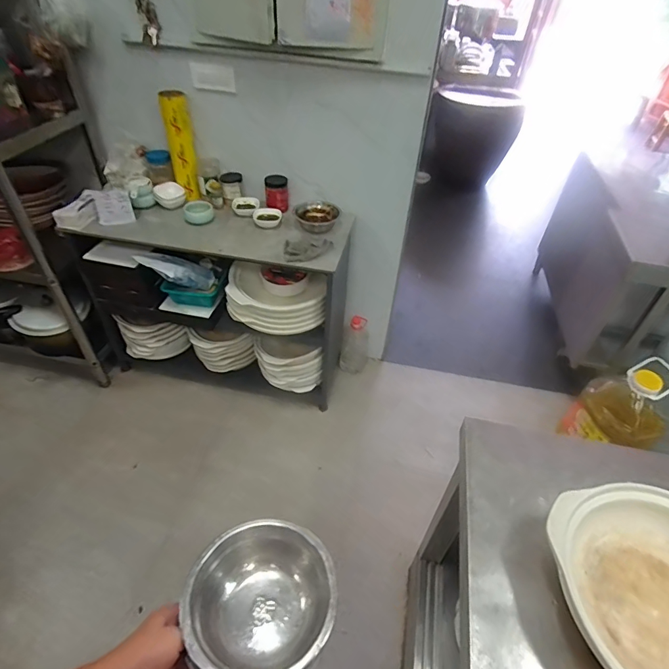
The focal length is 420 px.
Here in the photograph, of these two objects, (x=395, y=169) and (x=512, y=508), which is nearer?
(x=512, y=508)

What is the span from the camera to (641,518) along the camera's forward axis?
0.69 metres

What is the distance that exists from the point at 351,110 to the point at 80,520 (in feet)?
5.86

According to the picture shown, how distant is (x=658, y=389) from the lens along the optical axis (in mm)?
1478

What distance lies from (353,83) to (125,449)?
64.75 inches

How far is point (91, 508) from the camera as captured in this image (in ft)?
5.25

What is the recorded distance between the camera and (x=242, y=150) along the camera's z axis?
1555 mm

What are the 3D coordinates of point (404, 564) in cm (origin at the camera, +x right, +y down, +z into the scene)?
(24.3, 79.6, 145.7)

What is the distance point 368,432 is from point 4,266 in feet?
5.13

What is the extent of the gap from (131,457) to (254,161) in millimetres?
1287

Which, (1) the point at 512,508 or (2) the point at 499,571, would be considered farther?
(1) the point at 512,508

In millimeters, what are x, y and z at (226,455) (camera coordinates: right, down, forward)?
(-459, 515, 1783)

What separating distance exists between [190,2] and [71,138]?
0.71 metres

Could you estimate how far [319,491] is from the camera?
1701 mm

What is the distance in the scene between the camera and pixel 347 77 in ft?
4.53

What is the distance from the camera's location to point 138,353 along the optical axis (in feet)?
6.22

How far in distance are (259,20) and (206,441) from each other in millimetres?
1529

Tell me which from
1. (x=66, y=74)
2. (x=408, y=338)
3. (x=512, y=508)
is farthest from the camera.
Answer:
(x=408, y=338)

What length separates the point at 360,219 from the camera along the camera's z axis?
169.5cm

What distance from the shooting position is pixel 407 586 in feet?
4.58

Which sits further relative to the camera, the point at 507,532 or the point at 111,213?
the point at 111,213

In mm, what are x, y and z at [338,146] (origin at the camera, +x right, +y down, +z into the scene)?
(13, -688, 1537)

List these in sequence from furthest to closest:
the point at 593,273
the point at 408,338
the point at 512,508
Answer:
the point at 408,338 → the point at 593,273 → the point at 512,508
